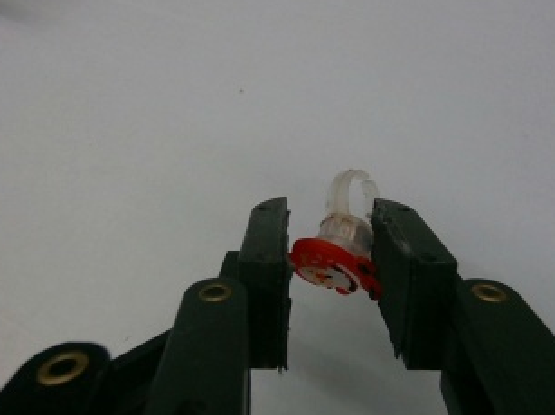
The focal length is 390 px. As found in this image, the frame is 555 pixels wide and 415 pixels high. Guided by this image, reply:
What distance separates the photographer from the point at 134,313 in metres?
0.141

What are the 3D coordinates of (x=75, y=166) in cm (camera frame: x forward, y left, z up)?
(17.9, 9.0, 1.8)

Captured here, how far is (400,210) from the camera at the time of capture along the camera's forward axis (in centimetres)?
9.2

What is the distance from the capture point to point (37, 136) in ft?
0.625

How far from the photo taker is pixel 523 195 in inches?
5.84

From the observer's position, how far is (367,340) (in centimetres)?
12.8

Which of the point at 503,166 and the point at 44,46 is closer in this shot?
the point at 503,166

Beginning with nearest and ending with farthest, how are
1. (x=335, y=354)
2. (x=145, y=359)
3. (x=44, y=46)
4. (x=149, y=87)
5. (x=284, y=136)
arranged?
1. (x=145, y=359)
2. (x=335, y=354)
3. (x=284, y=136)
4. (x=149, y=87)
5. (x=44, y=46)

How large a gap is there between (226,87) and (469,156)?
117mm

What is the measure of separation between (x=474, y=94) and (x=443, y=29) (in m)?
0.048

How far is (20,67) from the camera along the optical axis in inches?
8.61

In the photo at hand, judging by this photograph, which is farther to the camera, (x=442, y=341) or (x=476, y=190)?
(x=476, y=190)

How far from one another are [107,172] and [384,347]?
13.4 centimetres

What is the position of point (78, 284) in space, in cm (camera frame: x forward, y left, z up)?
(14.9, 7.3, -2.9)

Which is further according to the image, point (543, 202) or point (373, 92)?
point (373, 92)

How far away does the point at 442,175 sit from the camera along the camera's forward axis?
0.514 ft

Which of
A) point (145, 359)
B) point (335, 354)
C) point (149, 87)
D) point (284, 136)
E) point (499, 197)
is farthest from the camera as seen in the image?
point (149, 87)

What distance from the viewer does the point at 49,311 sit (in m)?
0.145

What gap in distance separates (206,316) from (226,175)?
108mm

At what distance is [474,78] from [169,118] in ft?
0.481

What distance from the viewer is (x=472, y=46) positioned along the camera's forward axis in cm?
19.4

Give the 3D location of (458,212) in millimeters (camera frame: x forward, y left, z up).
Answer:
(148, -70, -2)
